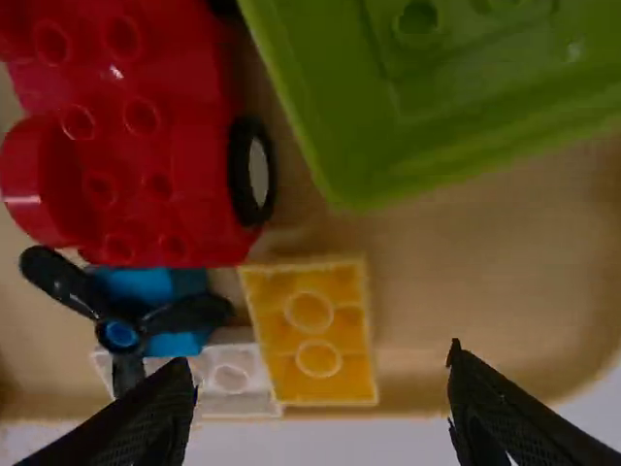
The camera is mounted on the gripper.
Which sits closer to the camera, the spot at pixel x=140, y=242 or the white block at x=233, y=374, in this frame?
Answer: the spot at pixel x=140, y=242
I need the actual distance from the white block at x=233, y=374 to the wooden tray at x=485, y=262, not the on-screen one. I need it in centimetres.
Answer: approximately 9.0 centimeters
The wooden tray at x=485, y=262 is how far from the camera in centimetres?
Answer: approximately 11.2 centimeters
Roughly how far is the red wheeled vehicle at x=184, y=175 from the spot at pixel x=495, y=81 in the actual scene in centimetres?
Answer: approximately 6.7 centimeters
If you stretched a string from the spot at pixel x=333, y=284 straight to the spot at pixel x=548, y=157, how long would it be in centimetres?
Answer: approximately 6.5 centimeters
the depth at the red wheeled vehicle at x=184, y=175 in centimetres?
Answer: approximately 8.1 centimeters
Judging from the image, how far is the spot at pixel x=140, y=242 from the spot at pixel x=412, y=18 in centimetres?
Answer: approximately 8.2 centimeters
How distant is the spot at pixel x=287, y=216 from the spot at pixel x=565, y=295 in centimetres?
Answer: approximately 8.6 centimeters
